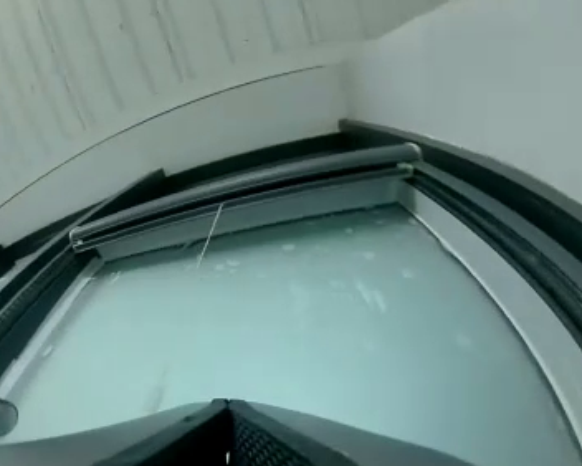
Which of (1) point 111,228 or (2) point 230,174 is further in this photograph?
(2) point 230,174

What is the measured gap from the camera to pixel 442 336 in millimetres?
230

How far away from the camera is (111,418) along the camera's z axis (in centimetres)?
17.2

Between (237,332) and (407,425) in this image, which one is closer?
(407,425)

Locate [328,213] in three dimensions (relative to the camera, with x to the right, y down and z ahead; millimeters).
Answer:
(75, -39, 520)

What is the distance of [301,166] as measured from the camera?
488 mm

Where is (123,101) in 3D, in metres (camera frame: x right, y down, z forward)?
(-0.961, -0.858, 1.248)

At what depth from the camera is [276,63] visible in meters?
1.226

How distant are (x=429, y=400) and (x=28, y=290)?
67.7 cm

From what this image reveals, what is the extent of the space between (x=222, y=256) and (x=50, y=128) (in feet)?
6.143

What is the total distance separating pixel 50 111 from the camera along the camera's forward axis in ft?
3.805

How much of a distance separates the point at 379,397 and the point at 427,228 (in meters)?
0.309

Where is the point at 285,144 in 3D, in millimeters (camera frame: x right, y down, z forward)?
(-18, -412, 1169)

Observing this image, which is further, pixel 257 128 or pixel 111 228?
pixel 257 128

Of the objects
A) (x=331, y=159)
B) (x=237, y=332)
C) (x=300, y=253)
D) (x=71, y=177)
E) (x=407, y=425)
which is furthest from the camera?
(x=71, y=177)

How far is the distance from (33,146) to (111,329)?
2016 mm

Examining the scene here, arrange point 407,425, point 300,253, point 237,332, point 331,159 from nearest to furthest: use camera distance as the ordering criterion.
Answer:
point 407,425
point 237,332
point 300,253
point 331,159

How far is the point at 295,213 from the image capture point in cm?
51.5

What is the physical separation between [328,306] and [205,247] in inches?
12.16

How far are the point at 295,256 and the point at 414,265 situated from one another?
0.576 ft

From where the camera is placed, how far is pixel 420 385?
0.618 ft

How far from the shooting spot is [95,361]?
248 millimetres

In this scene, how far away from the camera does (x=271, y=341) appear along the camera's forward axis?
25.7 cm
